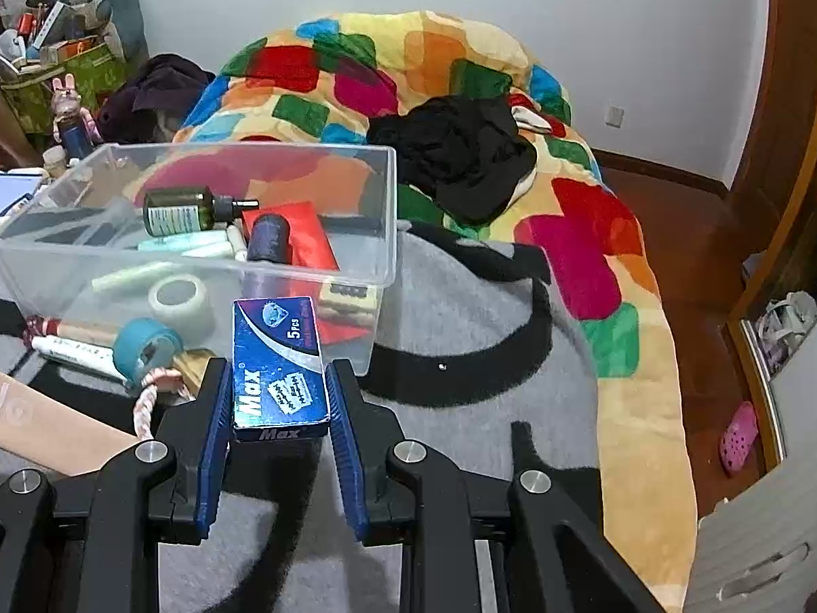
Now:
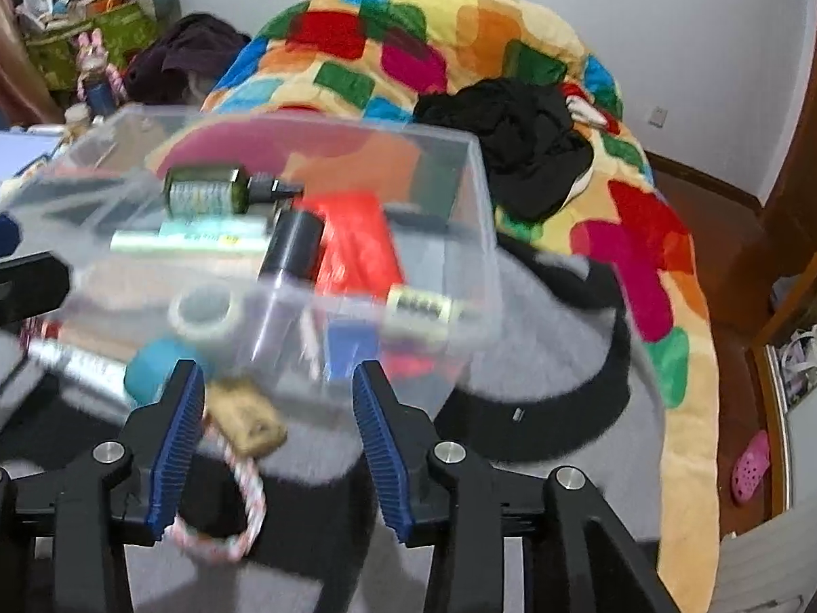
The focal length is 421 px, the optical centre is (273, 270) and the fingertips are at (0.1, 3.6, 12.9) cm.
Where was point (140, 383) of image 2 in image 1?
[123, 357]
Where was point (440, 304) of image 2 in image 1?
[368, 285]
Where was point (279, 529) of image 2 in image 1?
[240, 462]
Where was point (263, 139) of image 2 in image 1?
[227, 168]
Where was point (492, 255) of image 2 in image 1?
[394, 232]
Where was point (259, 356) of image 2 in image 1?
[220, 330]
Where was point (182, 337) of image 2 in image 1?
[157, 317]
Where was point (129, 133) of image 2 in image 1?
[105, 171]
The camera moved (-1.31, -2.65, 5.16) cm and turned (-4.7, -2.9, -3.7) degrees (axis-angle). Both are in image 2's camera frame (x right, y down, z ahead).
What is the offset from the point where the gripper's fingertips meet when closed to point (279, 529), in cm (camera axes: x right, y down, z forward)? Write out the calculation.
Match in image 1: (240, 462)
Lens distortion: too large to triangulate
Depth by eye ≈ 14.3 cm
Right of the camera ≈ 0.2 cm
Down from the camera ≈ 10.2 cm
Offset = (right, down, depth) − fingertips = (0.2, 10.2, 14.3) − (0.1, 3.6, 12.9) = (0.1, 6.6, 1.4) cm
Would the fingertips close on that exact spot? no
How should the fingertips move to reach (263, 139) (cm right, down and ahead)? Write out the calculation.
Match in image 1: (227, 168)
Lens distortion: too large to triangulate
Depth by eye ≈ 27.7 cm
Right of the camera ≈ -0.7 cm
Down from the camera ≈ -8.9 cm
Offset = (right, down, depth) − fingertips = (-0.7, -8.9, 27.7) − (0.1, 3.6, 12.9) = (-0.8, -12.5, 14.8) cm
Would the fingertips close on that exact spot? no
